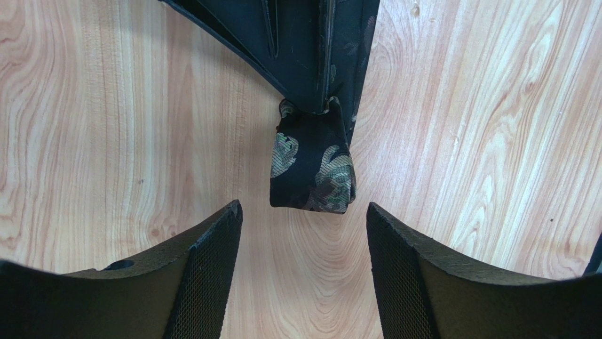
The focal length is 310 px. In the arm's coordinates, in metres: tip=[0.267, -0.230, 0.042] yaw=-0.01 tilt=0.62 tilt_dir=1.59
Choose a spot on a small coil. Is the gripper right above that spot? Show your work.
Small coil: at (310, 173)
Where the gripper would land: (305, 189)
Offset right in the picture ~ 0.003 m
Offset up in the picture ~ 0.023 m
Picture right, in the arm's axes = (cos(yaw), sin(yaw)) = (cos(-0.01), sin(-0.01)) = (1.000, -0.010)
Picture up, in the arm's axes = (-sin(yaw), cos(yaw)) = (0.010, 1.000)
Move = offset right * picture right + offset up * picture up = 0.003 * (1.000, -0.010) + 0.023 * (0.010, 1.000) = (0.003, 0.023) m
New position = tip + move = (0.267, -0.230) + (0.003, 0.023) = (0.270, -0.207) m
Distance to move = sqrt(0.003**2 + 0.023**2) = 0.023 m
Lined up (within 0.02 m)? 0.023 >= 0.02, so no
